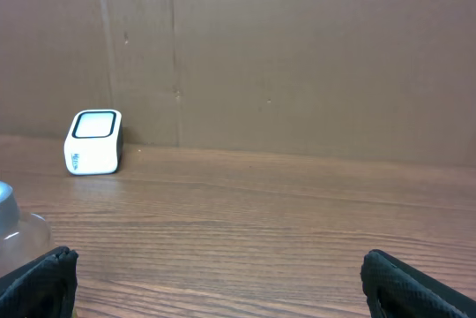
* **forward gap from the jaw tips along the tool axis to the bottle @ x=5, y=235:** 2.7 in
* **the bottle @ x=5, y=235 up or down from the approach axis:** down
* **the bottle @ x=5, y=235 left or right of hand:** left
